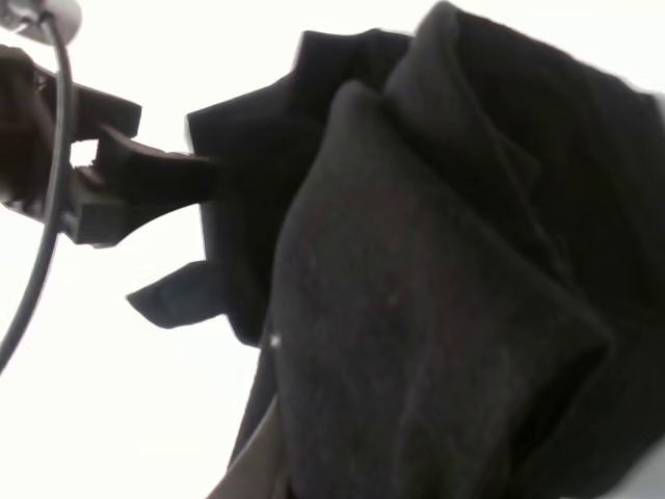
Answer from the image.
The depth of the spot at x=2, y=225 is twenty inches.
The spot at x=637, y=59 sits ten inches from the camera.
The range from the camera to the spot at x=553, y=30 is eleven inches.
